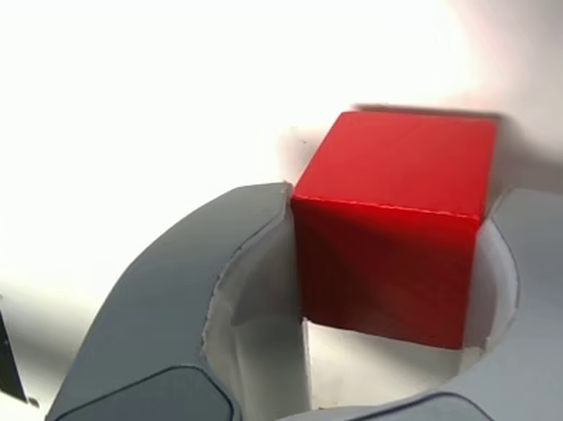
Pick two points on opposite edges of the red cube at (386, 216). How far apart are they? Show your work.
True size ≈ 5.6 cm
Edge pixels: (370, 333), (401, 112)
Size in pixels = √((401 - 370)² + (333 - 112)²) = 223 px
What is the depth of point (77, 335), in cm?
27.2
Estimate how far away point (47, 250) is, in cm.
24.1
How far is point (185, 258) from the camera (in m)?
0.10
